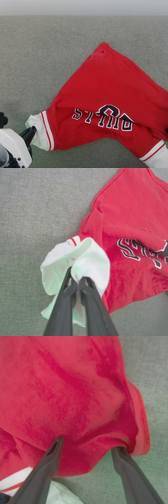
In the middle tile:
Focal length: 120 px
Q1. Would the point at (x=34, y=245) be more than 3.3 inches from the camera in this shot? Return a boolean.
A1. True

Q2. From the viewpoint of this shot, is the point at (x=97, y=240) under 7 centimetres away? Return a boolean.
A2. False

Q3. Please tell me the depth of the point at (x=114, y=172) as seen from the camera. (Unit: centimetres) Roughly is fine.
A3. 21 centimetres.

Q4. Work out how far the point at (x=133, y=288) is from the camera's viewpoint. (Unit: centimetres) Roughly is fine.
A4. 16 centimetres.

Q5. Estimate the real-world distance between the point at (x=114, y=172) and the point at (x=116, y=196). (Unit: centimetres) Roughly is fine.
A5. 5 centimetres.

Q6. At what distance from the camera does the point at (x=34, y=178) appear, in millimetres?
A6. 147 millimetres.

